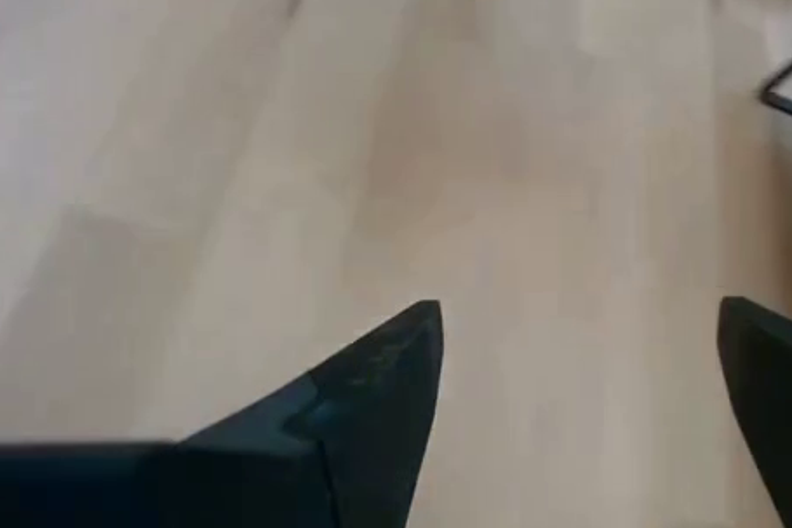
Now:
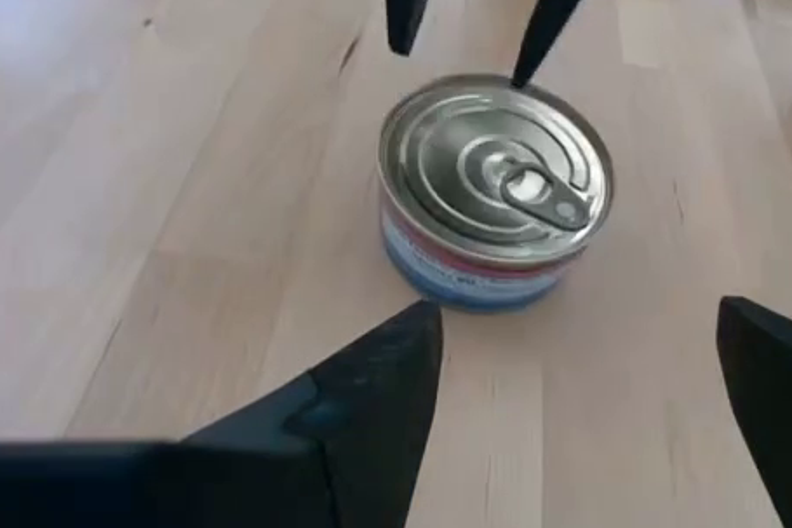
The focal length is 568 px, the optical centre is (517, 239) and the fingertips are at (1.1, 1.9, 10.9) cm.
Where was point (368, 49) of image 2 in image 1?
[313, 2]
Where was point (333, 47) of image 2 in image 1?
out of view
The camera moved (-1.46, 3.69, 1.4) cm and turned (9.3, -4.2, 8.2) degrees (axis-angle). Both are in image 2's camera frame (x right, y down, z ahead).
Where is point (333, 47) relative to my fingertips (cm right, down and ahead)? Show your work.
In image 1: out of view, so can't triangulate
Depth ~ 27.2 cm
Right of the camera = (x - centre x) * depth / focal length = (333 - 517) * 27.2 / 568 = -8.8 cm
Down from the camera = (y - centre y) * depth / focal length = (47 - 239) * 27.2 / 568 = -9.2 cm
Offset = (right, down, depth) - fingertips = (-8.8, -9.2, 27.2) - (1.1, 1.9, 10.9) = (-9.9, -11.1, 16.3) cm
Would closing now pinch that exact spot? no
